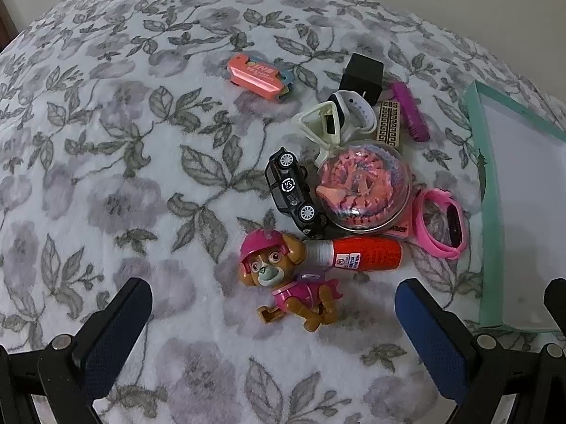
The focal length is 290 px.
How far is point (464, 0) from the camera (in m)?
0.33
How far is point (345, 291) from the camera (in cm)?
19.9
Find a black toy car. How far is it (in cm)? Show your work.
Position in the image: (284, 173)
Edge pixels: (276, 152), (312, 236)
Size in pixels = sqrt((312 - 276)^2 + (236 - 152)^2) = 91 px
True size ≈ 6.7 cm
Depth = focal length * true size / size in pixels = 290 * 6.7 / 91 = 21.4 cm
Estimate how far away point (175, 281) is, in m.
0.20
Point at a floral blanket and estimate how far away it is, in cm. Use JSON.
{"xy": [104, 154], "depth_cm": 24.1}
